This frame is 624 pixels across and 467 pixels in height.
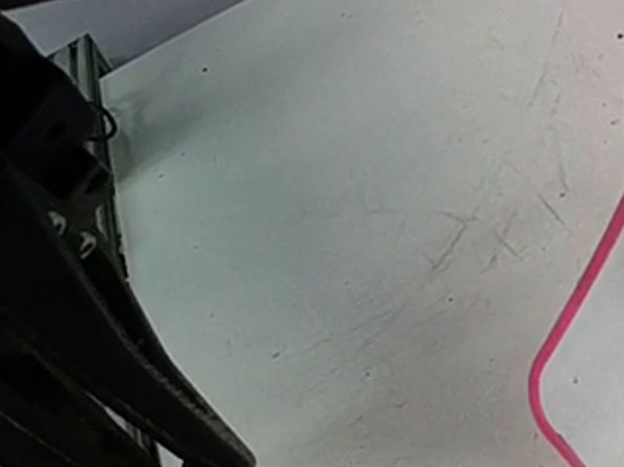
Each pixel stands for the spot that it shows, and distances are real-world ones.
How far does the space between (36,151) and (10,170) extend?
0.038 meters

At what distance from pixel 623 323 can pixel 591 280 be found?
2.1cm

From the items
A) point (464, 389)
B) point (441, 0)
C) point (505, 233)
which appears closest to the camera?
point (464, 389)

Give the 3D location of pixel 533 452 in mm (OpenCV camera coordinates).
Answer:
(108, 105, 303)

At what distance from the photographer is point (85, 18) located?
2.028ft

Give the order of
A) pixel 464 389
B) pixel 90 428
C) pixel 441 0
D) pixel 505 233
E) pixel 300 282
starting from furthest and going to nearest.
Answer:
1. pixel 441 0
2. pixel 300 282
3. pixel 505 233
4. pixel 464 389
5. pixel 90 428

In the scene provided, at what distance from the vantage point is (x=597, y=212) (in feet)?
1.200

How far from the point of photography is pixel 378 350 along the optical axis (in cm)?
36.6

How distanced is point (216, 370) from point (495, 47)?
30.1 centimetres

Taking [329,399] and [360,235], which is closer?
[329,399]

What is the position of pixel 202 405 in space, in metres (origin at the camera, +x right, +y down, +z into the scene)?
(-0.021, 0.035, 0.132)

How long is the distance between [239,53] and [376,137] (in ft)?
0.610

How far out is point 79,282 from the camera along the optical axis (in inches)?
4.57

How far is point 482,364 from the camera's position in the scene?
34.0 cm

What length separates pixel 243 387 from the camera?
37.9 centimetres

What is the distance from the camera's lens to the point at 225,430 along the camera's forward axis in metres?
0.132

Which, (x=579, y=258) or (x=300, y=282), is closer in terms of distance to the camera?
(x=579, y=258)

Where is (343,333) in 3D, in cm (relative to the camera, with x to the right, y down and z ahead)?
(1.8, 5.6, 38.0)

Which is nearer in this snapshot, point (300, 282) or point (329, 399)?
point (329, 399)

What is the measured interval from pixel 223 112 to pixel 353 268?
0.202 m

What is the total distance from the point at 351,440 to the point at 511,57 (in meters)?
0.289

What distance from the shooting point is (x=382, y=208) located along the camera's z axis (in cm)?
42.4

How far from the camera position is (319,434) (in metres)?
0.347
